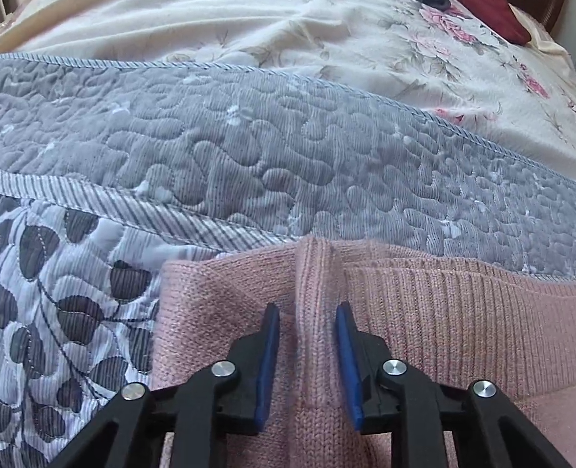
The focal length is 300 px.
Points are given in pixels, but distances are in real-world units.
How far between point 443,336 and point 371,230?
83mm

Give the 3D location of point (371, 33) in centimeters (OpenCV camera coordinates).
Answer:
(11.5, -28.7, 34.6)

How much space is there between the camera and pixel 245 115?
0.180 meters

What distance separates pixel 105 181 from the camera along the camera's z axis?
5.47 inches

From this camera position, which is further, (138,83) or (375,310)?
(138,83)

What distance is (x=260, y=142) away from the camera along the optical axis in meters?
0.178

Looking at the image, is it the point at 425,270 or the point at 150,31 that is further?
the point at 150,31

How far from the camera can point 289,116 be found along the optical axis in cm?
19.3

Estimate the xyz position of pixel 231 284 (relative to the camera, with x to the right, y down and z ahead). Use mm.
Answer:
(-23, 21, 120)

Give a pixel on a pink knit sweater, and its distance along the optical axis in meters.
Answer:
(478,342), 0.127 meters

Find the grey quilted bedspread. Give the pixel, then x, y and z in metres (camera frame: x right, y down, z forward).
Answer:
(258, 156), at (-0.018, -0.046, 0.175)

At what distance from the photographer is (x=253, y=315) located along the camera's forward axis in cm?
11.8

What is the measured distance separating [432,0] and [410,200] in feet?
2.194

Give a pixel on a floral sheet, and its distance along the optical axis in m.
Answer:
[307, 24], 0.276 m

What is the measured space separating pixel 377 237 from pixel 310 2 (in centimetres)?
37.2

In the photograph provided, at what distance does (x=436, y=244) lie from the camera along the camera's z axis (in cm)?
19.7

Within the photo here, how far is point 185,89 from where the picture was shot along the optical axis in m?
0.188

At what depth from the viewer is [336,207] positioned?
186 millimetres

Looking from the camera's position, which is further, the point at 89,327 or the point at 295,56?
the point at 295,56

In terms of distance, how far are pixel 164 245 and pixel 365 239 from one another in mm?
119
